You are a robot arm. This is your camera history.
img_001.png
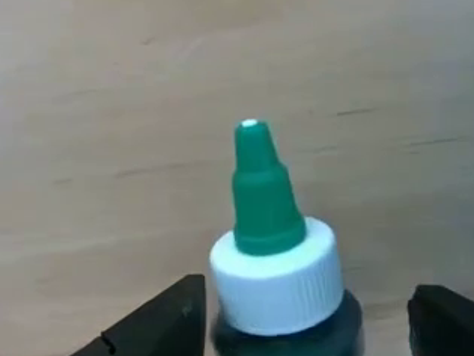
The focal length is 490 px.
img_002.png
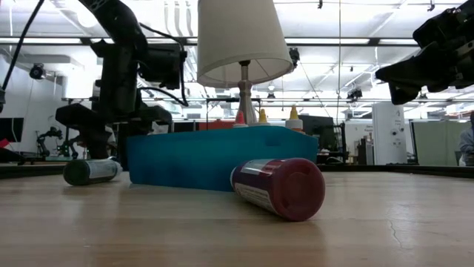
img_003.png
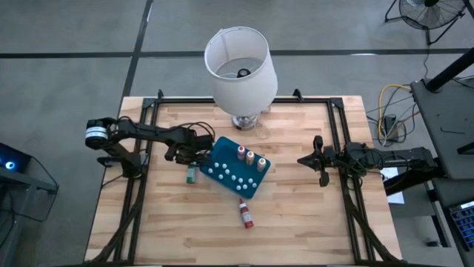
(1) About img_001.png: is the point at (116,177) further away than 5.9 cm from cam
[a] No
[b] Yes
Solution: b
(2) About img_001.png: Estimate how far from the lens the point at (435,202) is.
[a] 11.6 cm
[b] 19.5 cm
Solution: a
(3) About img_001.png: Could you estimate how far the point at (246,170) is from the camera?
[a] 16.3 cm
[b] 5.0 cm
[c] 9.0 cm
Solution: c
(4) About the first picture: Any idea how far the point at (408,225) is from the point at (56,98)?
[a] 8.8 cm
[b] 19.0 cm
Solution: a
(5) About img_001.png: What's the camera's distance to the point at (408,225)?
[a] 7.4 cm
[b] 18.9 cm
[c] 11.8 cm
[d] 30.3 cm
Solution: c
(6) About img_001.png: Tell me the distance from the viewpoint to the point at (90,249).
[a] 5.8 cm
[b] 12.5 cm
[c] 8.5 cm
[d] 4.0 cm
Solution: b
